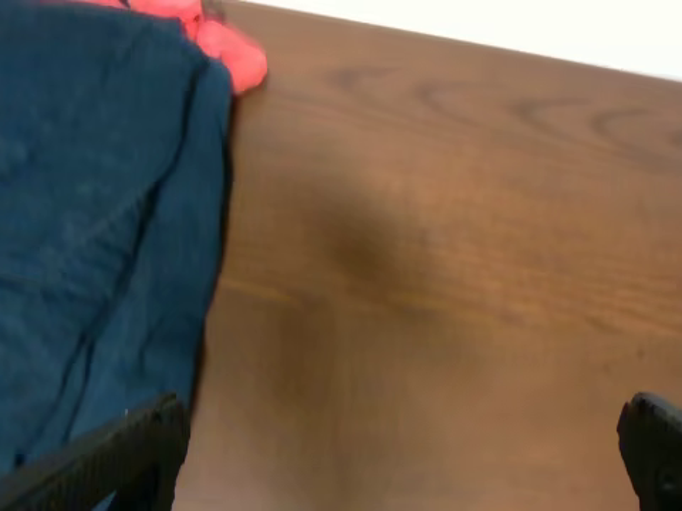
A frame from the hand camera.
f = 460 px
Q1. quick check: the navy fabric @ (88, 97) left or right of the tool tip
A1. left

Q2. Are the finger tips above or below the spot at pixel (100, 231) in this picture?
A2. below

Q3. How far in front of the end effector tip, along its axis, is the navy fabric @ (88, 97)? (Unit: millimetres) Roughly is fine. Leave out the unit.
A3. 296

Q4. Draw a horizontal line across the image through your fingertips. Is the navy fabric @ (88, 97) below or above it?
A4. above

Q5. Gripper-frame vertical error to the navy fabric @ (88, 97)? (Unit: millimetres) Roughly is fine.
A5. 28 up

